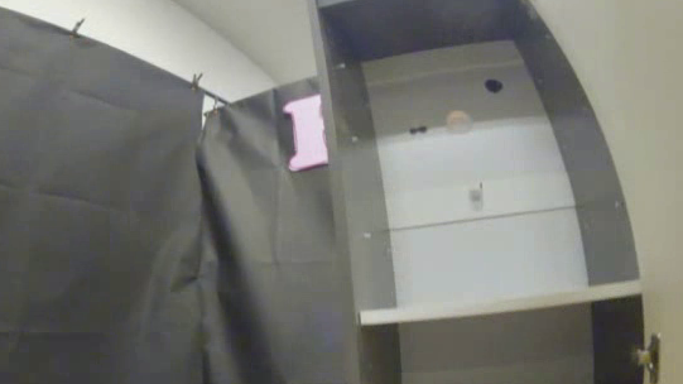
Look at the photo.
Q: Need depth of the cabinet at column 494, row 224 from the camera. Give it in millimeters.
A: 729
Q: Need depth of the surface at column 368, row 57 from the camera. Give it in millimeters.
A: 923
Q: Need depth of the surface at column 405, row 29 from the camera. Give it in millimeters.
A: 794
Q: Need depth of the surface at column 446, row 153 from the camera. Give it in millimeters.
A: 807
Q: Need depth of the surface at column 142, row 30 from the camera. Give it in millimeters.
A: 1843
